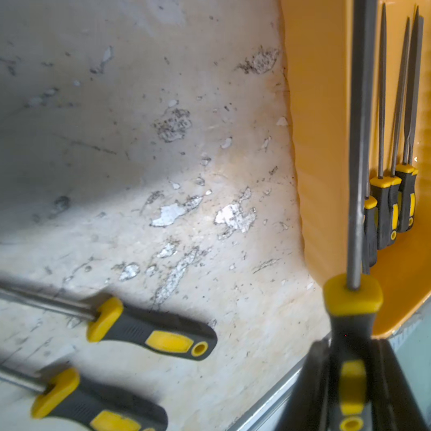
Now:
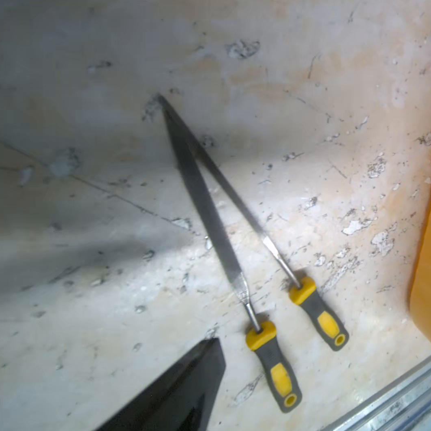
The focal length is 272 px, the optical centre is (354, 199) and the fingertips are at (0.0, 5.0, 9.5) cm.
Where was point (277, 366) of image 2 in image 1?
[101, 415]
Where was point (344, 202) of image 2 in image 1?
[132, 187]
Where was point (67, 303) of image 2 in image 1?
out of view
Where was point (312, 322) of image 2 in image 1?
[143, 346]
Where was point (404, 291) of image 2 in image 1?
[298, 257]
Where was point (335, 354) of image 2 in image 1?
[215, 356]
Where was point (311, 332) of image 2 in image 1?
[154, 353]
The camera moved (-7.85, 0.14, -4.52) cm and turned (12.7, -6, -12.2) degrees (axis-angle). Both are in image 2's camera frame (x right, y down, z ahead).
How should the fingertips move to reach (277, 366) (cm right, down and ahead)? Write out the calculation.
Match in image 1: (101, 415)
Lens distortion: small
With the camera's turn undone = (101, 415) rotated by (-12.7, 6, 12.2) degrees = (59, 435)
Parallax in x = 59 - 277 = -218 px
Pixels from centre = 59 - 354 = -295 px
Depth = (focal length * move right - pixels from centre * move ahead) / parallax = (272 * (-7.85) - (-295) * (-4.52)) / (-218) = (-2135.2 - 1333.4) / (-218) = -3468.6 / (-218) = 15.9 cm
Right of the camera: about -4.5 cm
Down from the camera: about 9.2 cm
Offset = (right, down, depth) - fingertips = (-4.5, 9.2, 15.9) - (0.0, 5.0, 9.5) = (-4.5, 4.2, 6.4) cm
Between the fingers? no
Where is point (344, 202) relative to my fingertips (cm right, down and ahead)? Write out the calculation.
Match in image 1: (132, 187)
Lens distortion: small
With the camera's turn undone = (132, 187) rotated by (-12.7, 6, 12.2) degrees = (177, 205)
Parallax in x = 177 - 344 = -167 px
Pixels from centre = 177 - 354 = -177 px
Depth = (focal length * move right - pixels from centre * move ahead) / parallax = (272 * (-7.85) - (-177) * (-4.52)) / (-167) = (-2135.2 - 800.04) / (-167) = -2935.24 / (-167) = 17.6 cm
Right of the camera = (x - centre x) * depth / focal length = (344 - 354) * 17.6 / 272 = -0.6 cm
Down from the camera = (y - centre y) * depth / focal length = (202 - 199) * 17.6 / 272 = 0.2 cm
Offset = (right, down, depth) - fingertips = (-0.6, 0.2, 17.6) - (0.0, 5.0, 9.5) = (-0.6, -4.8, 8.1) cm
Between the fingers? no
